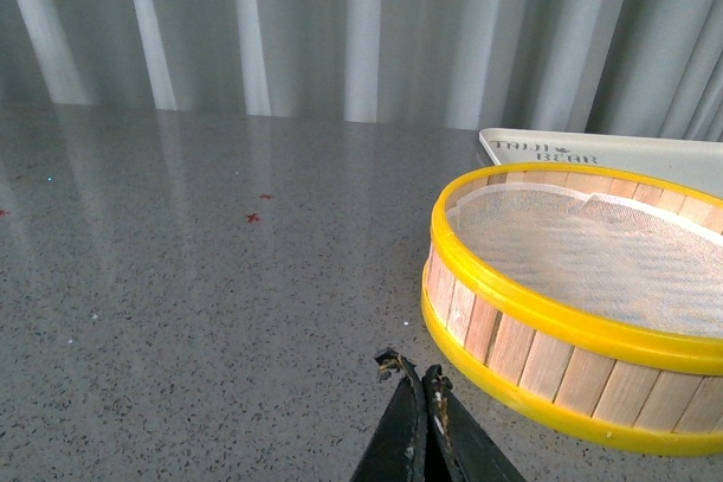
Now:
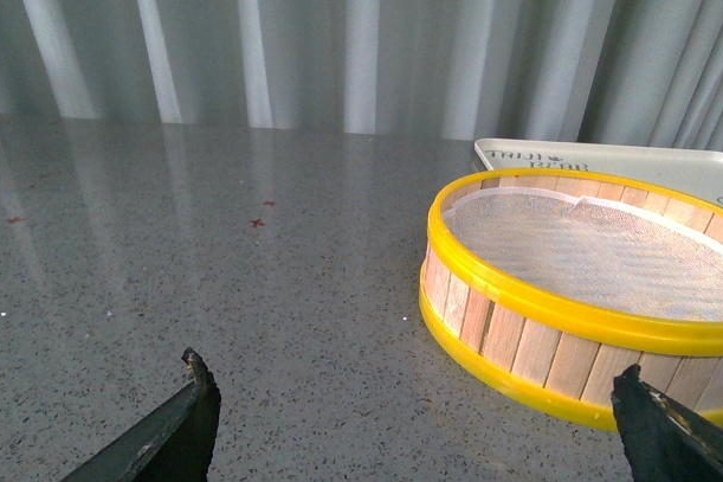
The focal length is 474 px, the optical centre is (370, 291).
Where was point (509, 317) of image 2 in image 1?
[517, 329]
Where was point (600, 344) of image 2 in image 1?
[616, 360]
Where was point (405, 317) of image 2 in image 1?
[406, 322]
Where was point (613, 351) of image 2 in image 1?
[629, 368]
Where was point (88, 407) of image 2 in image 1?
[68, 421]
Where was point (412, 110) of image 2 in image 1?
[415, 98]
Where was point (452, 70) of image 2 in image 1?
[457, 57]
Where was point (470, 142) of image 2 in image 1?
[474, 132]
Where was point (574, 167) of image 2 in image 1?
[582, 159]
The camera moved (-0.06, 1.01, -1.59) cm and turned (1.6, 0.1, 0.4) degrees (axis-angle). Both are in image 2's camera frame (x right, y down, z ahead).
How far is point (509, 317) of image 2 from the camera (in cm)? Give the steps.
Same point in image 1: (517, 329)
Lens distortion: small
With the camera's turn undone = (517, 329) rotated by (-1.6, -0.1, -0.4) degrees = (517, 341)
Parallax in y = 341 - 317 = 24 px
Pixels from centre = 341 - 291 = 50 px
Depth = (focal length * move down - pixels from centre * move ahead) / parallax = (474 * 1.01 - 50 * (-1.59)) / 24 = (478.74 - (-79.5)) / 24 = 558.24 / 24 = 23.3 cm
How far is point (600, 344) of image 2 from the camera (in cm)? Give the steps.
Same point in image 1: (616, 360)
Lens distortion: small
With the camera's turn undone = (616, 360) rotated by (-1.6, -0.1, -0.4) degrees = (617, 372)
Parallax in y = 372 - 344 = 28 px
Pixels from centre = 372 - 291 = 81 px
Depth = (focal length * move down - pixels from centre * move ahead) / parallax = (474 * 1.01 - 81 * (-1.59)) / 28 = (478.74 - (-128.79)) / 28 = 607.53 / 28 = 21.7 cm
